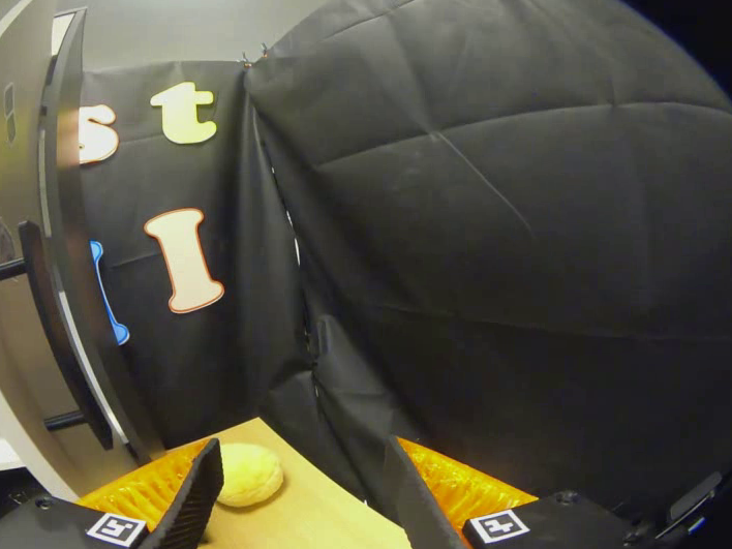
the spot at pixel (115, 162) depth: 0.64 metres.
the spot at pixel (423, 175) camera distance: 0.57 metres.
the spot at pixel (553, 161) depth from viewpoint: 0.40 metres.
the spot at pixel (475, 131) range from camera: 0.48 metres.
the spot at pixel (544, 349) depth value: 0.48 metres.
